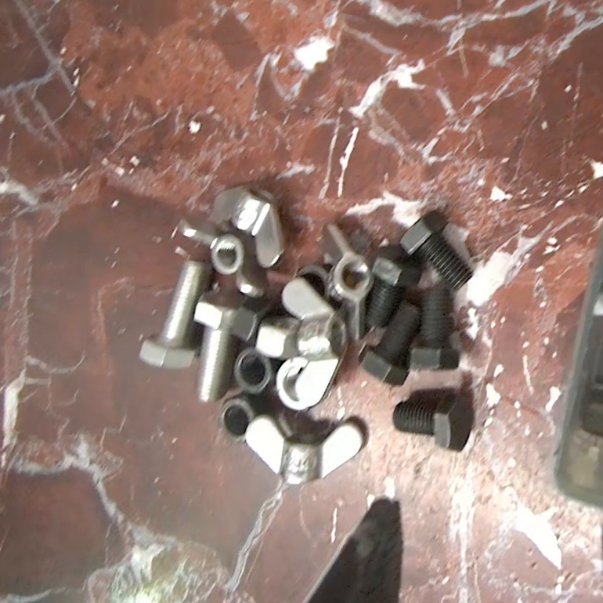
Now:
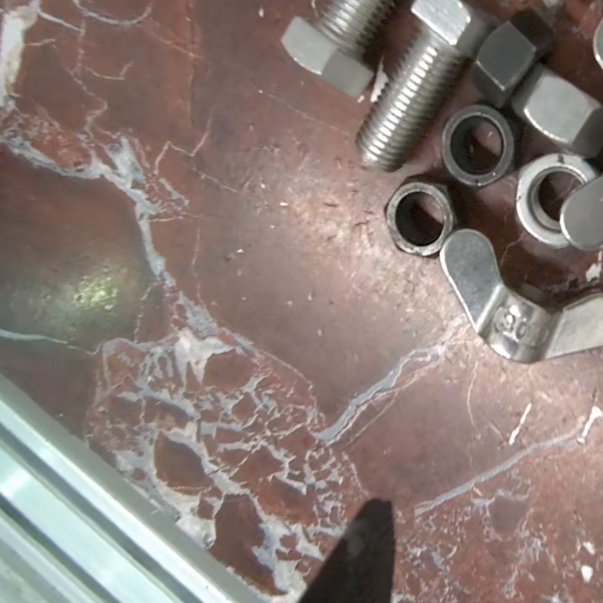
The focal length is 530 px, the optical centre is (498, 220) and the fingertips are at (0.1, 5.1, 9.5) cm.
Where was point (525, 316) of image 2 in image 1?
[302, 454]
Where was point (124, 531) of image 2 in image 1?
out of view
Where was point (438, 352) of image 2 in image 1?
[278, 498]
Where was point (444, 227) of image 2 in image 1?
[249, 420]
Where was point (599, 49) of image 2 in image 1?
[287, 303]
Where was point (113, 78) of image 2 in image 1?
[69, 403]
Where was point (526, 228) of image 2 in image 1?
[287, 404]
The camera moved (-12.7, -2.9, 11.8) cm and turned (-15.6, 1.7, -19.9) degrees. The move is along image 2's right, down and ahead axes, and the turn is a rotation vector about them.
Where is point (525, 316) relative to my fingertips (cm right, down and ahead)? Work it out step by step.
In image 1: (302, 454)
Lens distortion: small
With the camera's turn undone = (302, 454) rotated by (15.6, -1.7, 19.9) degrees = (256, 224)
Shift in x = 256 - 525 = -269 px
Pixels from centre = 256 - 498 = -242 px
Depth = (focal length * move right - pixels from centre * move ahead) / shift = (530 * (-12.7) - (-242) * 11.8) / (-269) = (-6731 - (-2855.6)) / (-269) = -3875.4 / (-269) = 14.4 cm
Right of the camera: about 0.7 cm
Down from the camera: about 2.4 cm
Offset = (right, down, depth) - fingertips = (0.7, 2.4, 14.4) - (0.1, 5.1, 9.5) = (0.6, -2.7, 4.9) cm
If I closed now, would that point be between the fingertips? no
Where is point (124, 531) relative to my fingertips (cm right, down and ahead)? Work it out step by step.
In image 1: out of view, so can't triangulate
Depth by eye: about 21.2 cm
Right of the camera: about -15.0 cm
Down from the camera: about 11.6 cm
Offset = (right, down, depth) - fingertips = (-15.0, 11.6, 21.2) - (0.1, 5.1, 9.5) = (-15.1, 6.5, 11.7) cm
If I closed now, would that point be between the fingertips? no
